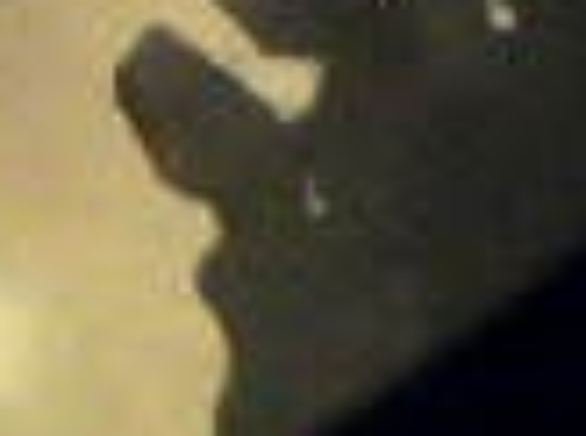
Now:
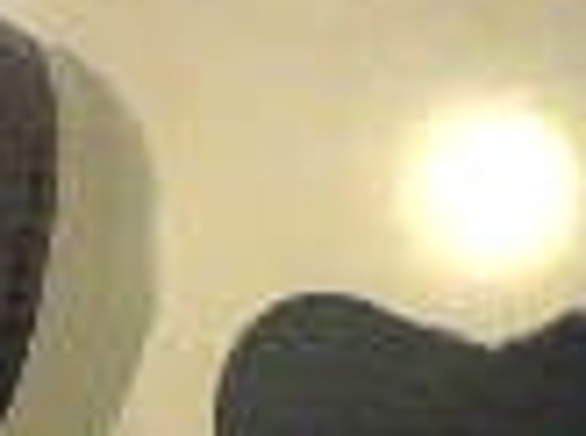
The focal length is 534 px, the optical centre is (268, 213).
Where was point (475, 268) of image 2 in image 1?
out of view
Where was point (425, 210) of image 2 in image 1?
out of view
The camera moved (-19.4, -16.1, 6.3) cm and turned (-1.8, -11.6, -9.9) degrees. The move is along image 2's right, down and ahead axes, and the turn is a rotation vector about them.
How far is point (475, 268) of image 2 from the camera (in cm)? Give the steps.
Same point in image 1: out of view, so can't triangulate
Estimated depth ≈ 15.1 cm
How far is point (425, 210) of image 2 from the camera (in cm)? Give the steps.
Same point in image 1: out of view, so can't triangulate
Estimated depth ≈ 16.3 cm
